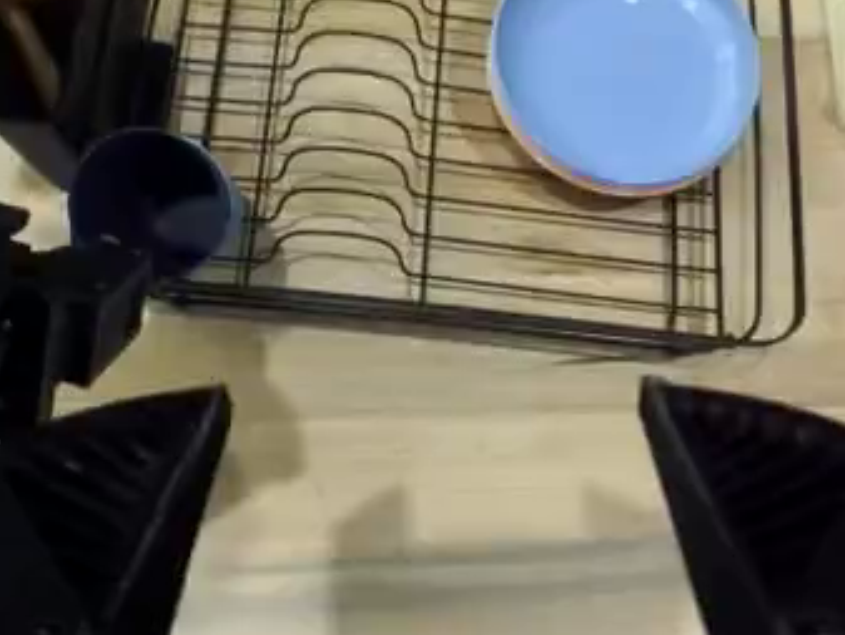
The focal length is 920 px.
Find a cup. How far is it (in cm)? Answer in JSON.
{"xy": [156, 202], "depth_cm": 51.3}
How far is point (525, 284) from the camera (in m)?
0.594
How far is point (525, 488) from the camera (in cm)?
55.9
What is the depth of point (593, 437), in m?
0.572
